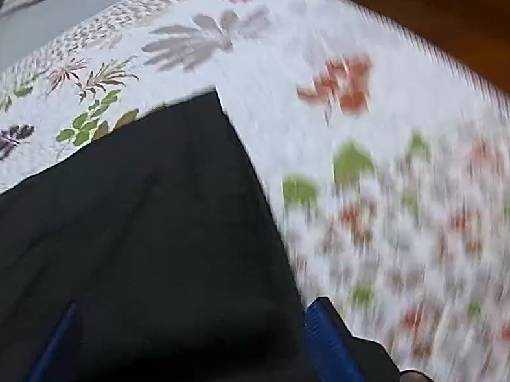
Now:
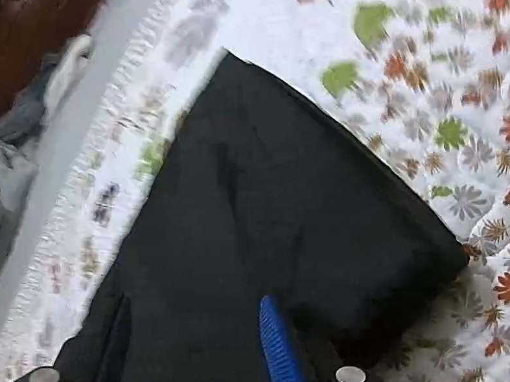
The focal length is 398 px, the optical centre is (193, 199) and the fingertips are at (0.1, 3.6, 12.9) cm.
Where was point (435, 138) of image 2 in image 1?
[348, 294]
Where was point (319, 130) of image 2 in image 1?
[253, 216]
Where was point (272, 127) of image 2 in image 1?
[213, 186]
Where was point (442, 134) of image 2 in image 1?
[354, 293]
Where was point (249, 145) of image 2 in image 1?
[181, 184]
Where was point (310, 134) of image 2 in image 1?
[243, 214]
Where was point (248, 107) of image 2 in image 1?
[202, 154]
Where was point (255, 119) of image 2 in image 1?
[201, 167]
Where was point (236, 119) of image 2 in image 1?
[182, 154]
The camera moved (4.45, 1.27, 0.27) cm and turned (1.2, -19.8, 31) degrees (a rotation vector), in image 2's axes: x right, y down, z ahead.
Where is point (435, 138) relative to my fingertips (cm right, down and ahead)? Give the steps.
Same point in image 1: (348, 294)
Lens distortion: too large to triangulate
Depth by eye: about 13.9 cm
Right of the camera: about 9.9 cm
Down from the camera: about -2.5 cm
Offset = (right, down, depth) - fingertips = (9.9, -2.5, 13.9) - (0.1, 3.6, 12.9) = (9.8, -6.1, 1.0) cm
Would closing now pinch that exact spot? no
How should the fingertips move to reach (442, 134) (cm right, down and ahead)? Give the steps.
Same point in image 1: (354, 293)
Lens distortion: too large to triangulate
Depth by eye: about 13.6 cm
Right of the camera: about 10.0 cm
Down from the camera: about -2.6 cm
Offset = (right, down, depth) - fingertips = (10.0, -2.6, 13.6) - (0.1, 3.6, 12.9) = (9.9, -6.2, 0.7) cm
Would closing now pinch that exact spot? no
